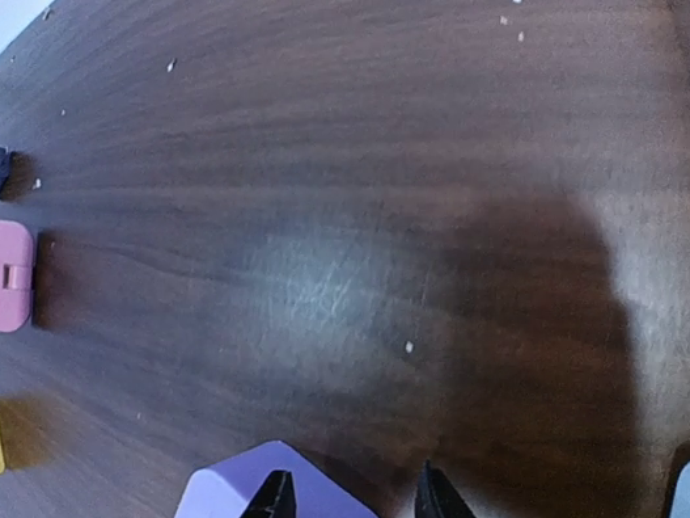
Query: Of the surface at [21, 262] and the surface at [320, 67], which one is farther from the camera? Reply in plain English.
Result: Comparing the surface at [21, 262] and the surface at [320, 67], the more distant object is the surface at [21, 262].
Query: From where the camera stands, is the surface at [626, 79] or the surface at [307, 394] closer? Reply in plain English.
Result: The nearer to the camera, of the surface at [626, 79] and the surface at [307, 394], is the surface at [626, 79].
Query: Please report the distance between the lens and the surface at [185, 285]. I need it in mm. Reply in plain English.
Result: The image puts the surface at [185, 285] at a depth of 154mm.
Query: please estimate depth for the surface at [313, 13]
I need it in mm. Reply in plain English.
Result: The surface at [313, 13] has a depth from the camera of 138mm.
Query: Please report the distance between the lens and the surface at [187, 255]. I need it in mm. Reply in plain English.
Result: Seen from the camera, the surface at [187, 255] lies at a depth of 154mm.
